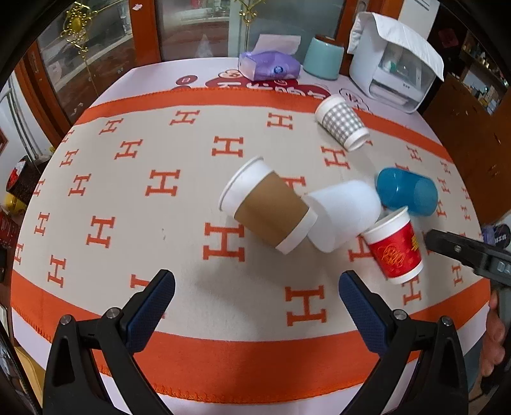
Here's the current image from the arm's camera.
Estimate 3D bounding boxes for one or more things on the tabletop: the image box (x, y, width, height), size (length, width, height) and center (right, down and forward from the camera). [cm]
brown paper cup: [219, 157, 98, 97], [8.1, 5.1, 7.0], [1.2, 0.9, 19.3] cm
red paper cup: [362, 206, 61, 78], [8.3, 4.4, 6.7], [16.2, 5.1, 18.7] cm

